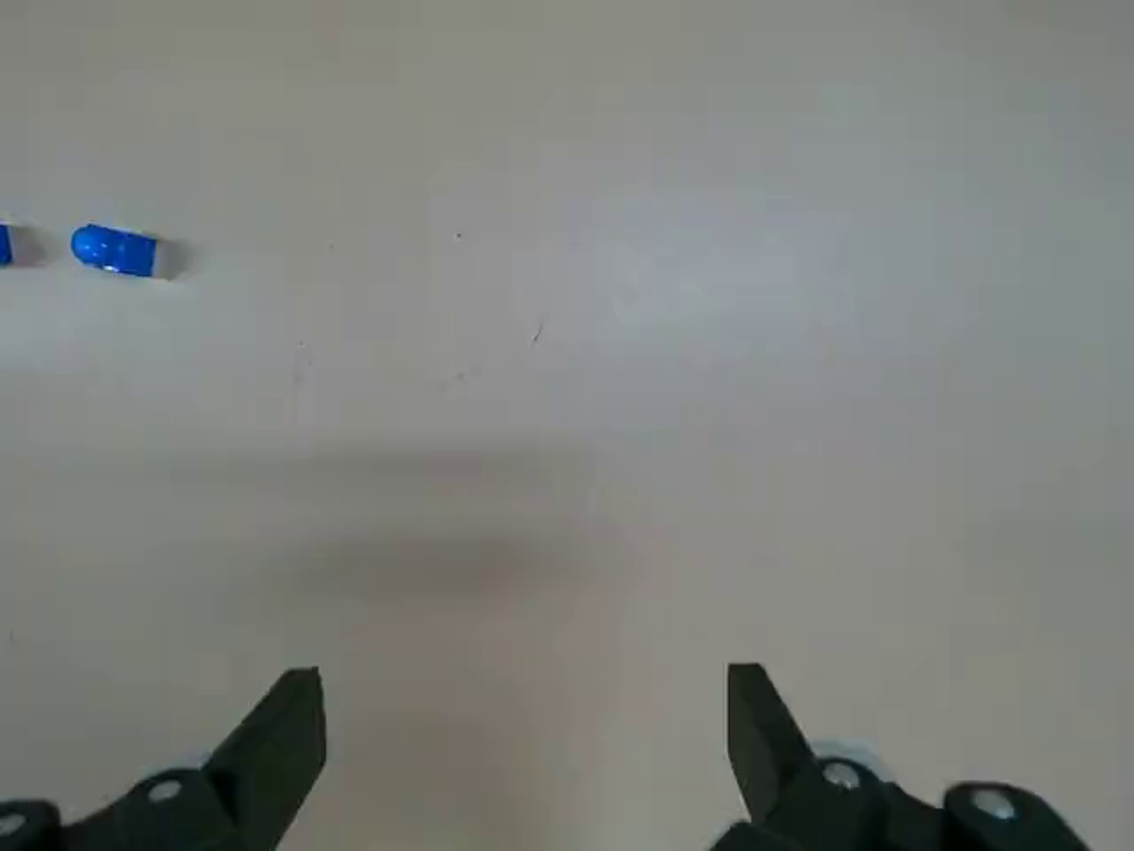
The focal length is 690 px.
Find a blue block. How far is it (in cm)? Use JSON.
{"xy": [117, 249], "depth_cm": 49.4}
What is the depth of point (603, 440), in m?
0.56
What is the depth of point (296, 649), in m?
0.58
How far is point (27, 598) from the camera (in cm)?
58.4
